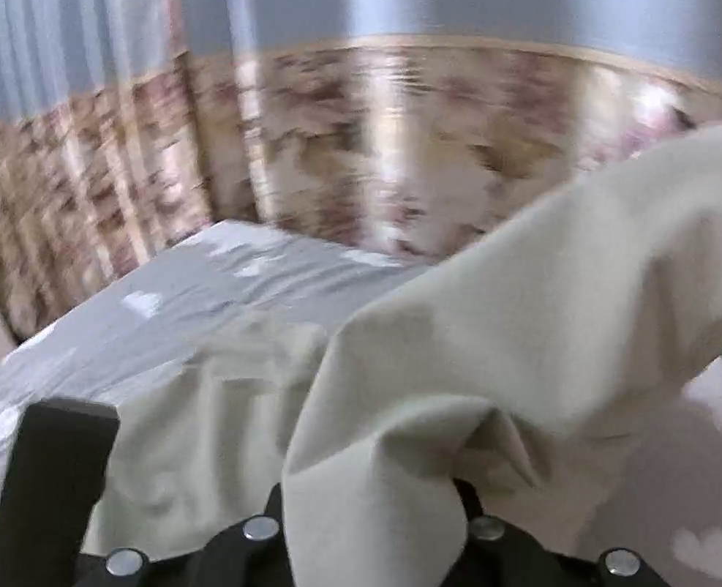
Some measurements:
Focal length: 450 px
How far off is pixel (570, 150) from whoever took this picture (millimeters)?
about 448 millimeters
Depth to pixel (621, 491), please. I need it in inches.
about 9.9 inches
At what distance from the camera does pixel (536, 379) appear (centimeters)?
about 10.3 centimeters
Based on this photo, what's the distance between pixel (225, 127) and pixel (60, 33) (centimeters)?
about 47.9 centimeters
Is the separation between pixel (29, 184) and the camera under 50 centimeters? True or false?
false
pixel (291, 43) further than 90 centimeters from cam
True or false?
false
